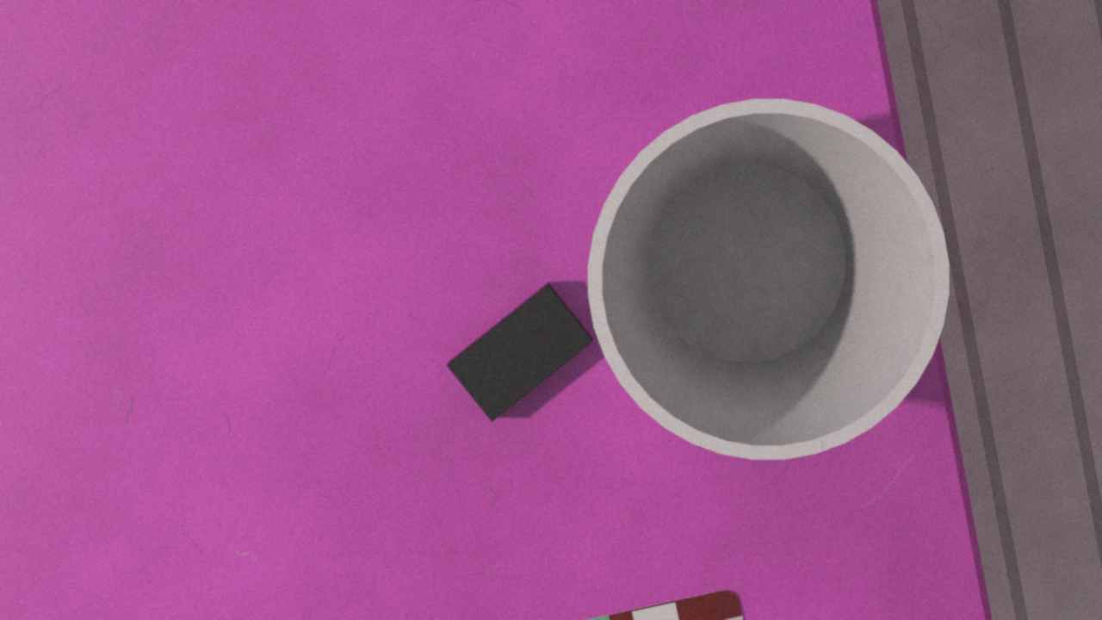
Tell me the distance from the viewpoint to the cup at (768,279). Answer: 736mm
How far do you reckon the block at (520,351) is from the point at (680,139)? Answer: 98mm
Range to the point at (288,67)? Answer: 738mm
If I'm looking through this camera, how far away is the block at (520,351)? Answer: 730mm
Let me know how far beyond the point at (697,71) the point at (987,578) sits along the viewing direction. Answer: 656mm
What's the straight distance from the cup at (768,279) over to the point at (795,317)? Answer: 11mm
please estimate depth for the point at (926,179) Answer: 1384mm
